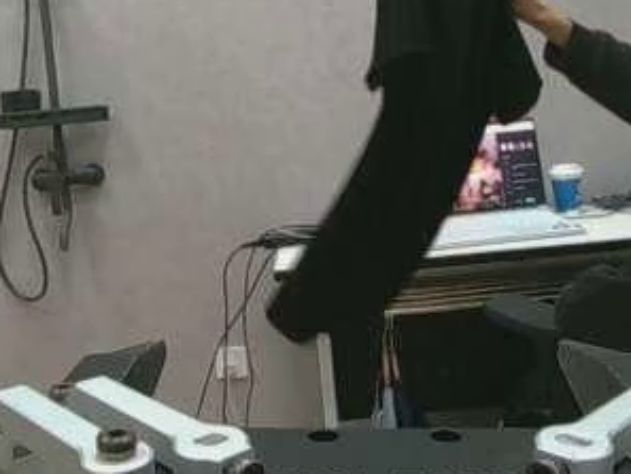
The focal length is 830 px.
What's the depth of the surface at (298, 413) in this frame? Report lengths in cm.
235.1 centimeters
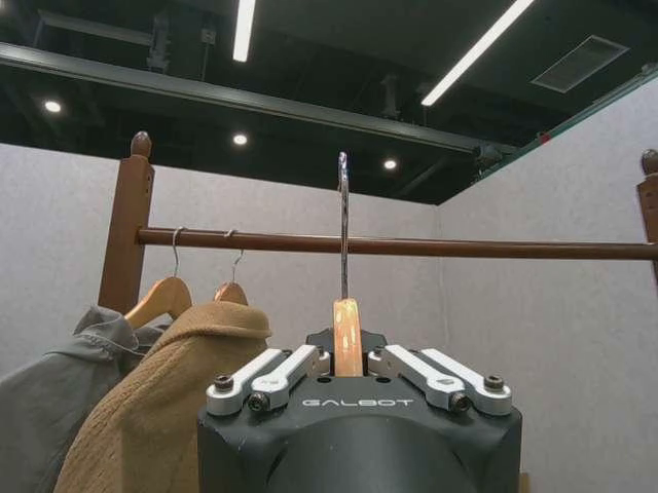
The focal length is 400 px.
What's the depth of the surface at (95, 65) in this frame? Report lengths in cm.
340.3 centimeters
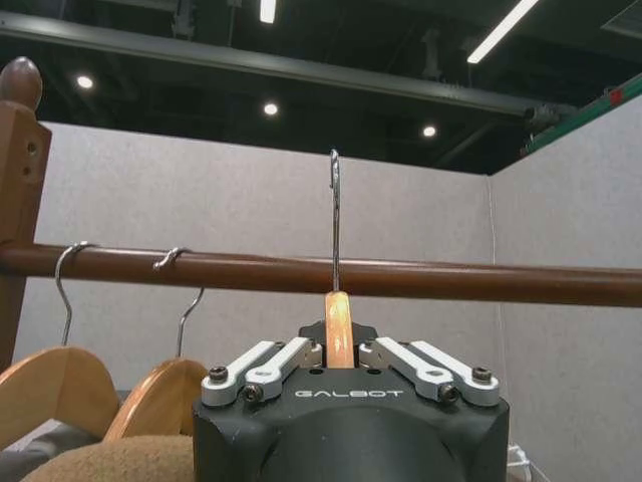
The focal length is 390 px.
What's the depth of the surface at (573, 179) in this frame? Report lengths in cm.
163.7 centimeters
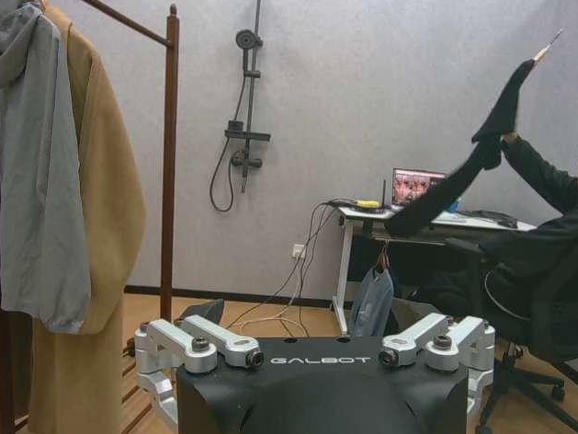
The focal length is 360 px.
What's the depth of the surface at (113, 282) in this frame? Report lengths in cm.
83.0 centimeters
